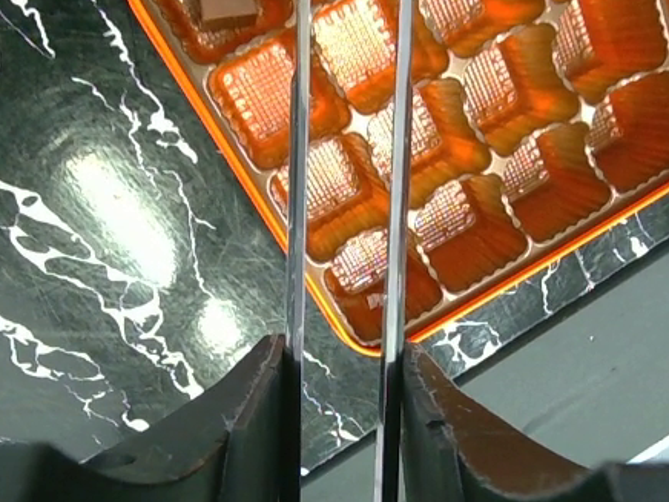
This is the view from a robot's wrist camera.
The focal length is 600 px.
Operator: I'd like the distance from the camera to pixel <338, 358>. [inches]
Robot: 12.4
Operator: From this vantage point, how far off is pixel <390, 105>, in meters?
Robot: 0.233
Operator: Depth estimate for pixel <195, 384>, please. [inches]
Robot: 12.0
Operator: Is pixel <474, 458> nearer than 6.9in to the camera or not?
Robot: Yes.
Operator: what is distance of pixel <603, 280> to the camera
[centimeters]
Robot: 33.0
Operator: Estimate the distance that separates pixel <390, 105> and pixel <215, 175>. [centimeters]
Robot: 8.9
